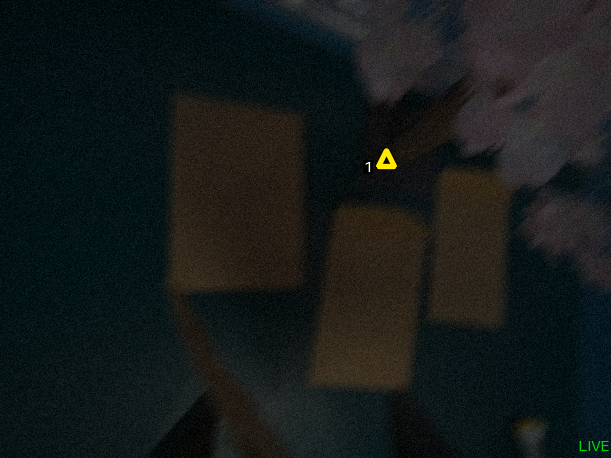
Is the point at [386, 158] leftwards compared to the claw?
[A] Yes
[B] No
B
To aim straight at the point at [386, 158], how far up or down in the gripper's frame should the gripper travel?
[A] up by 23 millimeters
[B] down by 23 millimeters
A
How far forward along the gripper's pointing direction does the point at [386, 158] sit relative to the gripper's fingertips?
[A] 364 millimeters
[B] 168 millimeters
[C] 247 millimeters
A
